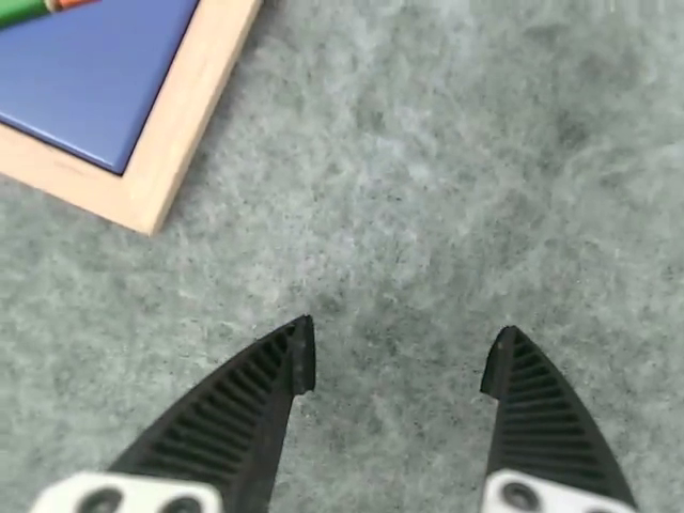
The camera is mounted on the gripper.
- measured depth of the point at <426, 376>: 13.6 cm
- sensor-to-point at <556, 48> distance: 12.7 cm
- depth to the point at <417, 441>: 13.8 cm
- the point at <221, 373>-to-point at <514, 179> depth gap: 3.1 cm
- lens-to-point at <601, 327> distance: 14.2 cm
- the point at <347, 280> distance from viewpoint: 12.9 cm
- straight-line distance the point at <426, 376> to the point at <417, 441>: 1.9 cm
